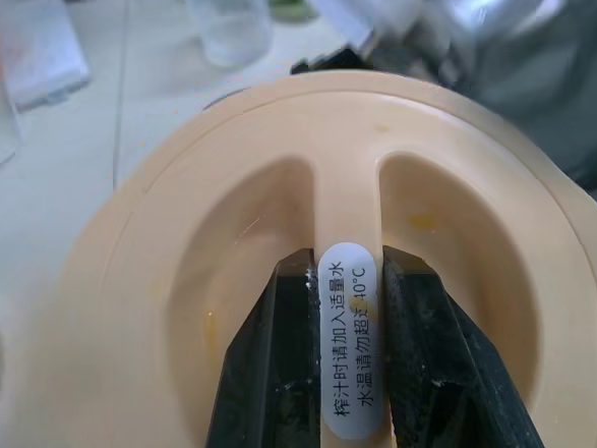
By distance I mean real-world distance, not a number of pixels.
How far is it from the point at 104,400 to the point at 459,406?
0.247 ft

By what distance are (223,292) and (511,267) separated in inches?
3.03

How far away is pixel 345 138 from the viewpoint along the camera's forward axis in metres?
0.108

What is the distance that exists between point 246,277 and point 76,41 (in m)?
0.529

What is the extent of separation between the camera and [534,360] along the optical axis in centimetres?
8.8

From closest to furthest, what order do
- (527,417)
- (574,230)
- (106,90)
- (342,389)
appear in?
(527,417) < (342,389) < (574,230) < (106,90)

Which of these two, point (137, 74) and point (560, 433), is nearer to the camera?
point (560, 433)

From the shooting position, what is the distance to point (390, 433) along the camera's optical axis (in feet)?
0.259

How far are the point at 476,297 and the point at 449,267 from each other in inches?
0.46

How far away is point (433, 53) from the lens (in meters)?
0.176

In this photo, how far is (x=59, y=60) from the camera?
1.598ft

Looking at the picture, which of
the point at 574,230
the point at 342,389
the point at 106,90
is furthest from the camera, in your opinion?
the point at 106,90

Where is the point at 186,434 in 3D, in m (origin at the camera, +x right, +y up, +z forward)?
(-0.025, -0.047, 0.088)

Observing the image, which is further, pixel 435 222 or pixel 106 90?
pixel 106 90

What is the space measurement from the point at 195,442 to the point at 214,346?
0.089 ft

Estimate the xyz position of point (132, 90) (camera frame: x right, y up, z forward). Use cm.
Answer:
(-19.3, 15.6, 47.2)

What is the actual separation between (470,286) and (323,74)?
74mm

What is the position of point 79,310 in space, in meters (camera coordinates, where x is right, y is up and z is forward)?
(-0.054, -0.021, 0.099)

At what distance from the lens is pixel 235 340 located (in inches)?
2.70

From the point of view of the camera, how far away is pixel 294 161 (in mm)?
106

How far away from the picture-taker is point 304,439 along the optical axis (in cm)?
5.9

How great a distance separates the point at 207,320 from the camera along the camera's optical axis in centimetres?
11.1

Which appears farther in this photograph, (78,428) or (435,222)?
(435,222)
